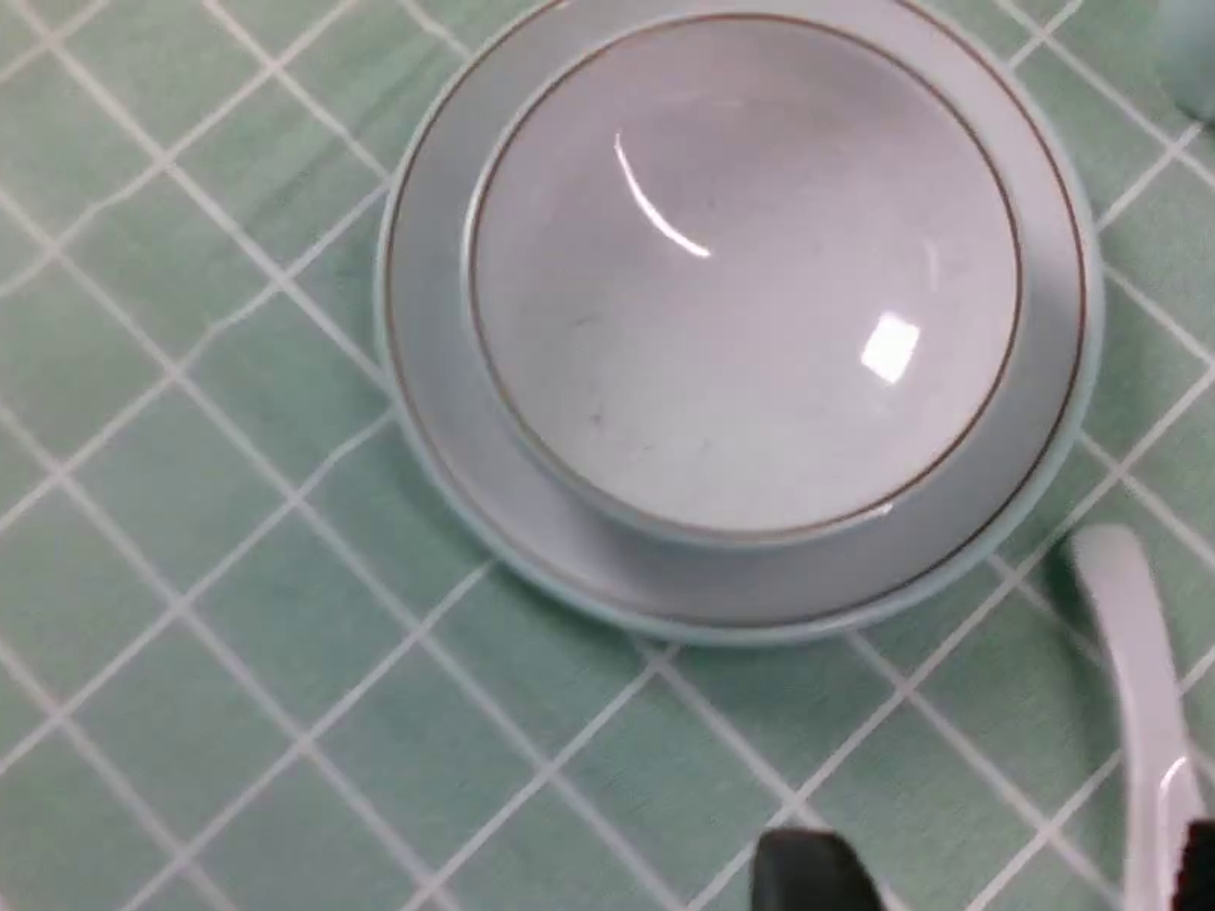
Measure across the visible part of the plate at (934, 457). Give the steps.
Actual size ≈ 18.1 cm
Edges: (380, 321), (1100, 321)
Size in the image = 1100 - 380 = 720 px
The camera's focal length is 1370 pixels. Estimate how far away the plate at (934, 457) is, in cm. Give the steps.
Distance from the camera = focal length * actual size / size in the image = 1370 * 18.1 / 720 = 34.4 cm
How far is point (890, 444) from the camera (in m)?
0.333
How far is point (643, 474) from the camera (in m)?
0.338
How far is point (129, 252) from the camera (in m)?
0.372
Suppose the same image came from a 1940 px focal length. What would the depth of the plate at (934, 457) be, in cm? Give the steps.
Distance from the camera = focal length * actual size / size in the image = 1940 * 18.1 / 720 = 48.8 cm
